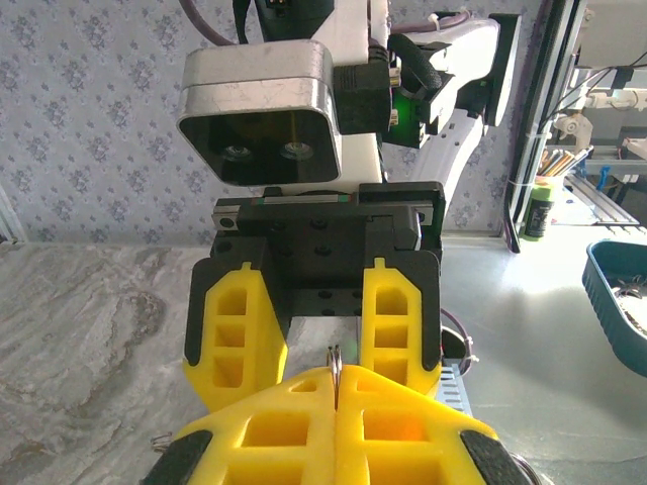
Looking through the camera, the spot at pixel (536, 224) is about 731 mm away.
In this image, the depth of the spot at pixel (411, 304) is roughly 131 mm.
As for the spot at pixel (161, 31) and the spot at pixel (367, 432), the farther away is the spot at pixel (161, 31).
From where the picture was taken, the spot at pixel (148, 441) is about 426 mm away.
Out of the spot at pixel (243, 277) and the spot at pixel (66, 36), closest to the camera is the spot at pixel (243, 277).
